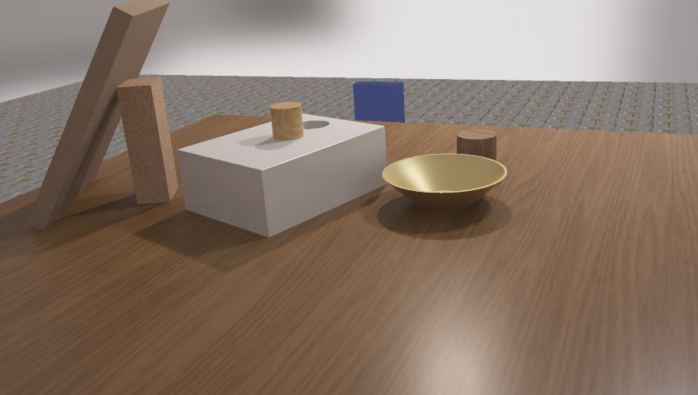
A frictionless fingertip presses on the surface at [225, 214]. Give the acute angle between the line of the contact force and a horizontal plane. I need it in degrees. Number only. 0
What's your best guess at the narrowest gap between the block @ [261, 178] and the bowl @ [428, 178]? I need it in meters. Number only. 0.022
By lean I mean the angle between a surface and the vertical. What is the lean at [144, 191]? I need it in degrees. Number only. 0
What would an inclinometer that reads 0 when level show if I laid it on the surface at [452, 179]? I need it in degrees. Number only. 42
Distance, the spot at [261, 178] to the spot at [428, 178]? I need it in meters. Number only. 0.183
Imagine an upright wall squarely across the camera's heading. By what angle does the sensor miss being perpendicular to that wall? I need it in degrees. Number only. 70
